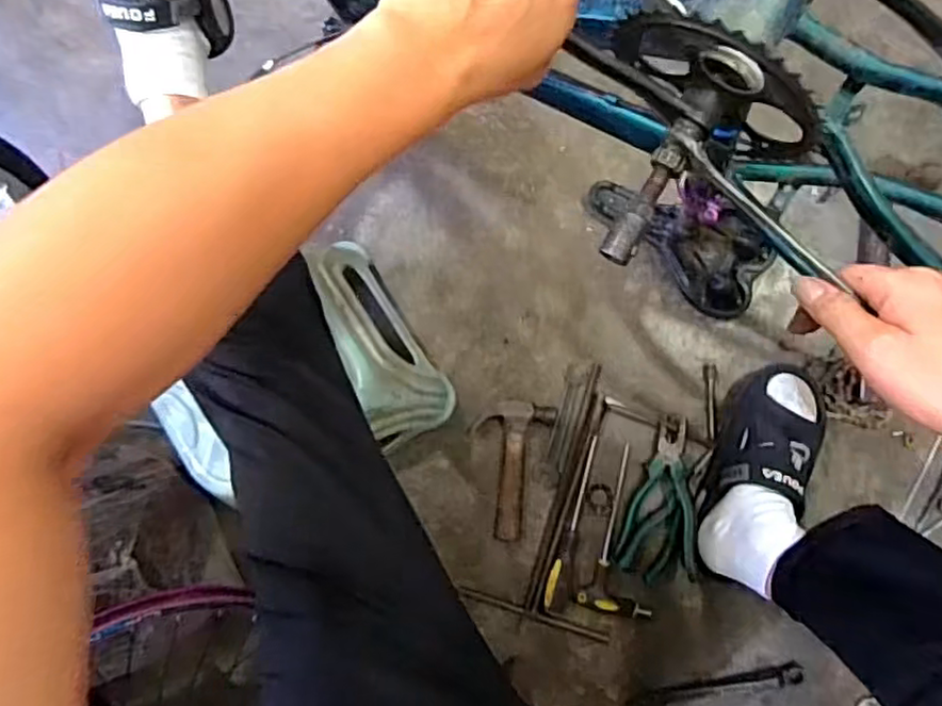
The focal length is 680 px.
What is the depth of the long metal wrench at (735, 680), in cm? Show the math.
Edges: (647, 700), (803, 671)
Physical size across the view: about 19.7 cm
Size in pixels = sqrt((803 - 647)^2 + (700 - 671)^2) = 159 px
Distance = focal length * physical size / size in pixels = 680 * 19.7 / 159 = 84.3 cm
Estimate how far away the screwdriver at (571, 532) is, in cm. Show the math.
Edges: (598, 436), (546, 610)
Physical size across the view: about 23.0 cm
Size in pixels = sqrt((598 - 546)^2 + (610 - 436)^2) = 182 px
Distance = focal length * physical size / size in pixels = 680 * 23.0 / 182 = 85.9 cm
